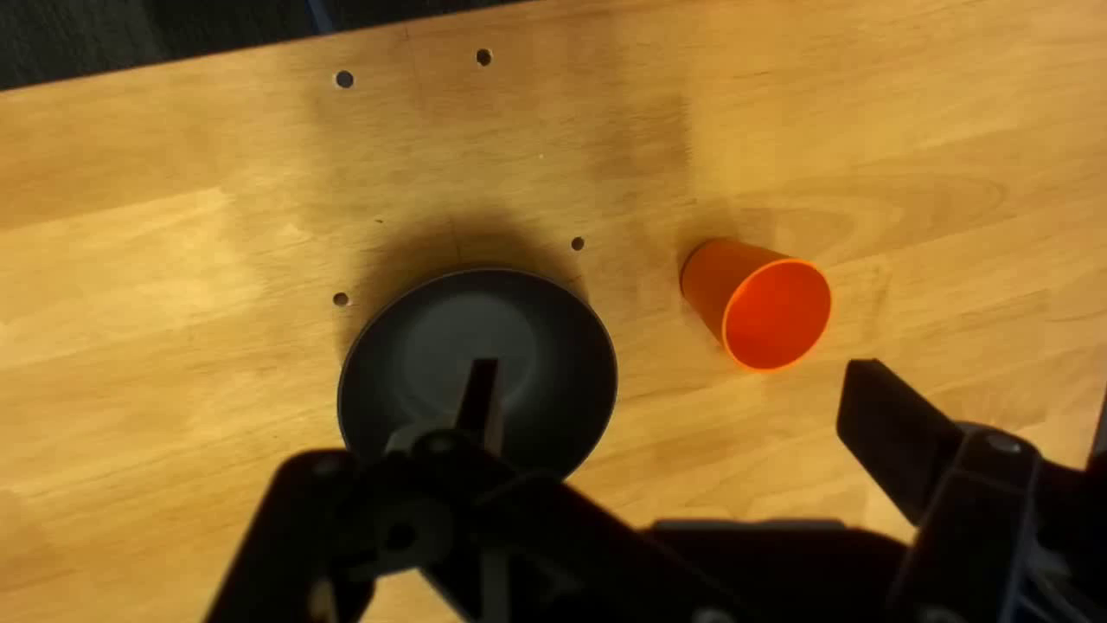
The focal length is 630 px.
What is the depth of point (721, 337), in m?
0.402
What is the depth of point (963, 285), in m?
0.529
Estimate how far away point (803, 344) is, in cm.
42.2
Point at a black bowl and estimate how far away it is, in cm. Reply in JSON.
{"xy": [463, 332], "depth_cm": 43.6}
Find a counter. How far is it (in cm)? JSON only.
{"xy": [156, 242], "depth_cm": 37.0}
